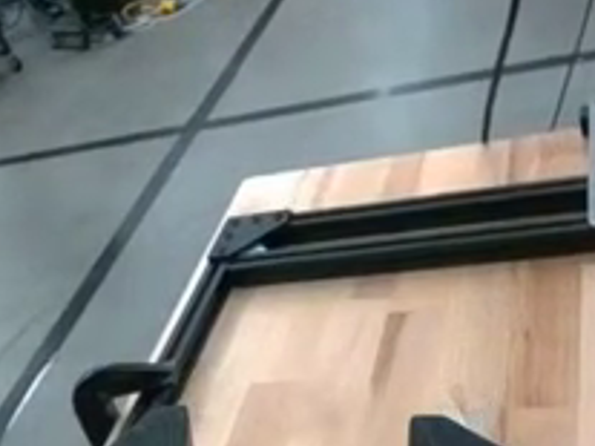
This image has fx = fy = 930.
1. Guess how far point x=573, y=197 is from the lens. Report lengths in m. A rough figure will do. Format: JSON
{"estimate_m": 0.7}
2. Work out how far point x=541, y=159 is from point x=481, y=398. Report lengths in m. A rough figure will do. Format: JSON
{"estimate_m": 0.3}
3. Say how much deeper point x=130, y=105 sits than point x=481, y=398. Report lengths in m. A rough figure will do. Format: JSON
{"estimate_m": 3.1}
4. Depth of point x=119, y=338 from the viewer in m? A rough figure will do. Format: JSON
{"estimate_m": 2.3}
5. Find the real distance, not the image one, between point x=119, y=338 and point x=130, y=105. Report lengths in m. A rough figure will do. Format: JSON
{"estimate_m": 1.5}
6. Has point x=541, y=159 got more than 0.32 meters of space between it and the camera? Format: JSON
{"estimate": true}
7. In this picture, how far from the camera is point x=4, y=139 in m? A rough figure will do. Format: JSON
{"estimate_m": 3.8}
8. depth of point x=260, y=53
Report lengths in m. A rough figure will do. Format: JSON
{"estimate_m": 3.7}
